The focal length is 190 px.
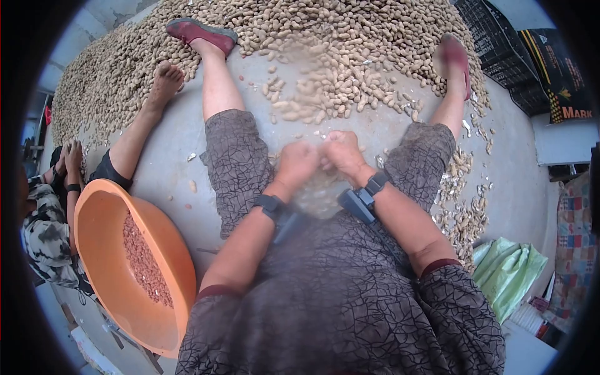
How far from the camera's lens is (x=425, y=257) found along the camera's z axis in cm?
25.9

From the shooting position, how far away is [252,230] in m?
0.29

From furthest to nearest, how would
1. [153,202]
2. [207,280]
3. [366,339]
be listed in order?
1. [153,202]
2. [207,280]
3. [366,339]

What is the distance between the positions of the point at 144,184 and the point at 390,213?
69.1 centimetres

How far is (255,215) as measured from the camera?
0.30 m

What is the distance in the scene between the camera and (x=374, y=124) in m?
0.47

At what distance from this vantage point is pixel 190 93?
1.464 feet

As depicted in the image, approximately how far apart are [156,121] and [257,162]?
0.42 m

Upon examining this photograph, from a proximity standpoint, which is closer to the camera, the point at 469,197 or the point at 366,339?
the point at 366,339

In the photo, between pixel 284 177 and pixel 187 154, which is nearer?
pixel 284 177

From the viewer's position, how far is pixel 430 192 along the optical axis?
1.135ft

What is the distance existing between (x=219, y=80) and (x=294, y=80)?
0.20m

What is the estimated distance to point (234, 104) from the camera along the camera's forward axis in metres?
0.38

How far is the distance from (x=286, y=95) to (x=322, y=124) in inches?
4.84

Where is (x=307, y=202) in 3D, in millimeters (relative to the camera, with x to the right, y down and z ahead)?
(-11, 29, 454)

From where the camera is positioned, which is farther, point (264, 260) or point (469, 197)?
point (469, 197)

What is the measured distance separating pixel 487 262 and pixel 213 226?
84.1 centimetres

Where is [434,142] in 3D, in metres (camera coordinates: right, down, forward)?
(0.263, -0.102, 0.344)

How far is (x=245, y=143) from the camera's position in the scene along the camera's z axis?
354 mm

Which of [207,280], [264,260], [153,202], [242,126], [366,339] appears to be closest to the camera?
[366,339]

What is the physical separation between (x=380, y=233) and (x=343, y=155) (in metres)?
0.17

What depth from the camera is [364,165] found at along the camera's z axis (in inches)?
12.87

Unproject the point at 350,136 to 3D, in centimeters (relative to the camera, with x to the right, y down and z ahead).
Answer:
(7.2, -10.1, 34.6)
